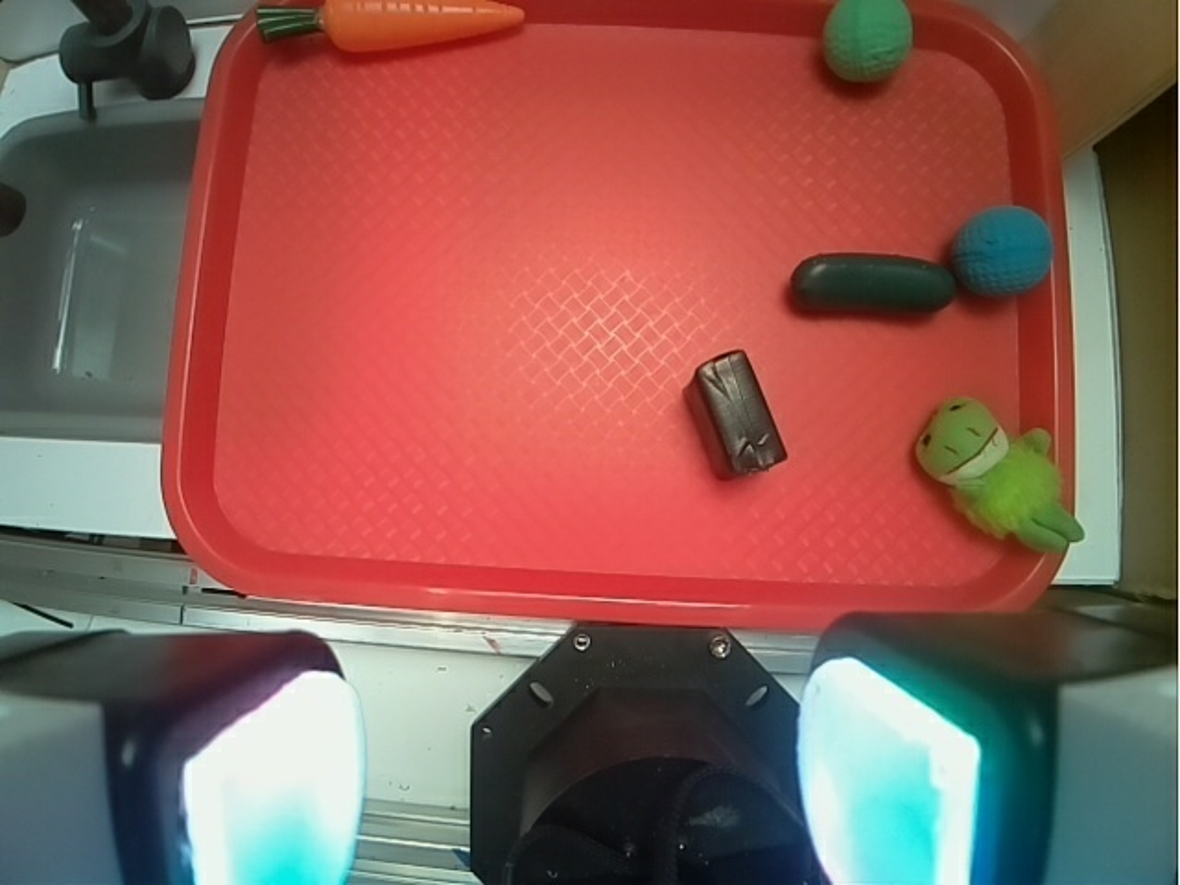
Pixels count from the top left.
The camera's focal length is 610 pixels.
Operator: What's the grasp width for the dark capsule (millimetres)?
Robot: 25 mm
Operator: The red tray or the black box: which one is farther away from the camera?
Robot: the red tray
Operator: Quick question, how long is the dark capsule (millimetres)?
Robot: 71 mm
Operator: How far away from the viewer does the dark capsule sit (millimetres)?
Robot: 250 mm
